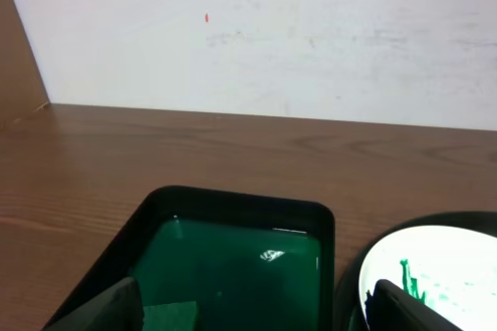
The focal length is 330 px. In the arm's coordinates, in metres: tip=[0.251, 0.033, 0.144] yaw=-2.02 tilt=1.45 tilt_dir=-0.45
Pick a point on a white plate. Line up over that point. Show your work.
White plate: pixel (476, 286)
Going straight down, the gripper lands: below the picture
Gap right in the picture: about 0.193 m
Gap up in the picture: about 0.125 m
Picture right, in the arm's axes = (cos(yaw), sin(yaw)) = (cos(-2.02), sin(-2.02)) = (-0.434, -0.901)
Picture up, in the arm's axes = (-sin(yaw), cos(yaw)) = (0.901, -0.434)
Move = gap right * picture right + gap up * picture up = 0.193 * (-0.434, -0.901) + 0.125 * (0.901, -0.434) = (0.029, -0.228) m
New position = tip + move = (0.251, 0.033) + (0.029, -0.228) = (0.280, -0.195) m
Length of the move = sqrt(0.029^2 + (-0.228)^2) = 0.230 m
Lined up to begin with (within 0.02 m)? 0.230 >= 0.02, so no
